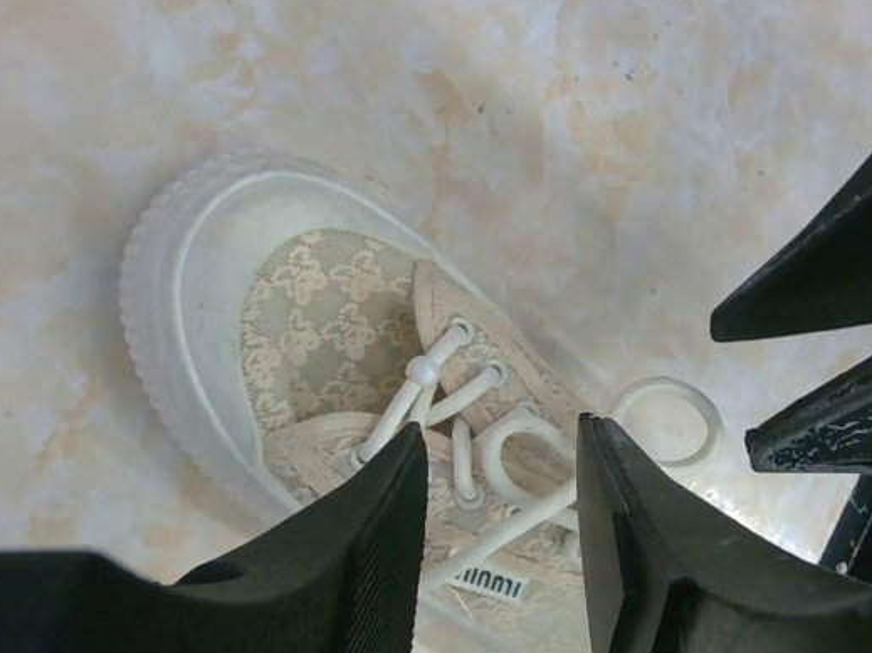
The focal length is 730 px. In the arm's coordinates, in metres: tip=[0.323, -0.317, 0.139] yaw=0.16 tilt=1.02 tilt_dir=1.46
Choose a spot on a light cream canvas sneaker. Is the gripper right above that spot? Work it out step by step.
Light cream canvas sneaker: pixel (318, 334)
Going straight down, the gripper lands at: (374, 424)
Error right in the image ≈ -0.027 m
Error up in the image ≈ 0.027 m
Image right, in the arm's axes = (cos(yaw), sin(yaw)) = (cos(0.16), sin(0.16)) = (0.987, 0.159)
Image up, in the arm's axes = (-sin(yaw), cos(yaw)) = (-0.159, 0.987)
Move = error right × image right + error up × image up = -0.027 × (0.987, 0.159) + 0.027 × (-0.159, 0.987) = (-0.031, 0.022) m
New position = tip + move = (0.323, -0.317) + (-0.031, 0.022) = (0.292, -0.295) m
Length of the move = √((-0.031)² + 0.022²) = 0.038 m
Lined up (within 0.02 m)? 0.038 ≥ 0.02, so no
